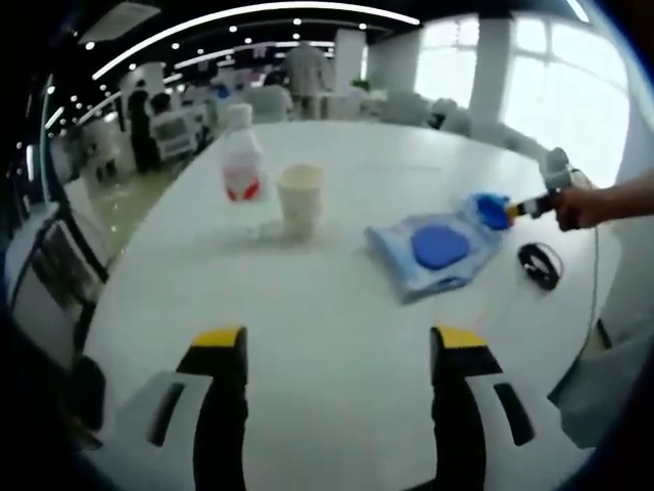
(1) If a cloth were dragged sideways across the view toward the left, which would be the final one it met, the paper cup or the light-blue wipes pack?
Solution: the paper cup
(2) From the camera's view, does putting your hand on the left side of the light-blue wipes pack and pushing move the light-blue wipes pack toward the paper cup?
Solution: no
